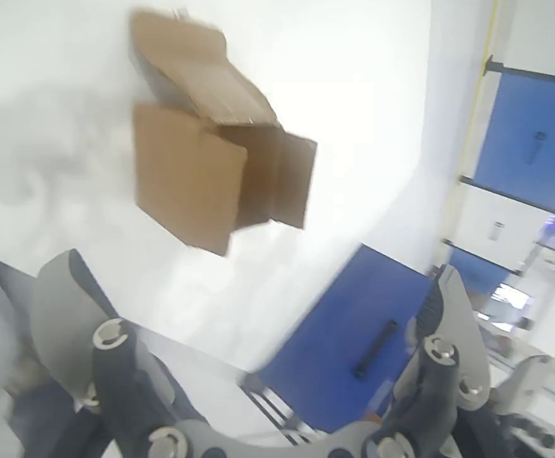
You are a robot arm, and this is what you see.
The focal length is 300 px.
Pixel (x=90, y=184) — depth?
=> Approximately 0.22m
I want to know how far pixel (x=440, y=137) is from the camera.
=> Approximately 2.65m
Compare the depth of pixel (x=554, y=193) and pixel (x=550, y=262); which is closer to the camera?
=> Pixel (x=554, y=193)
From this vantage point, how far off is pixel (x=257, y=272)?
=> Approximately 0.43m
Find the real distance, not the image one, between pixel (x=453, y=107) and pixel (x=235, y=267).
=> Approximately 2.90m
